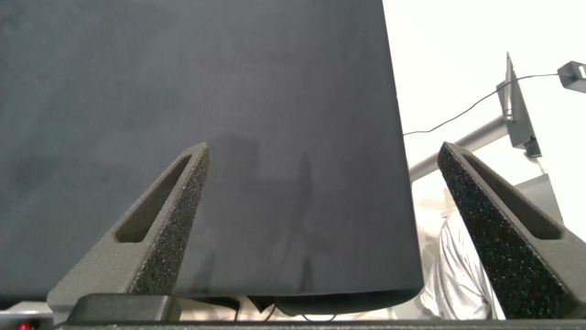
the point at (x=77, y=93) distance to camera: 33 centimeters
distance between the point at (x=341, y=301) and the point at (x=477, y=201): 30 centimeters
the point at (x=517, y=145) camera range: 64 centimeters
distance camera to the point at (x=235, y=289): 30 centimeters
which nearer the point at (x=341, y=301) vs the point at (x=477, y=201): the point at (x=477, y=201)
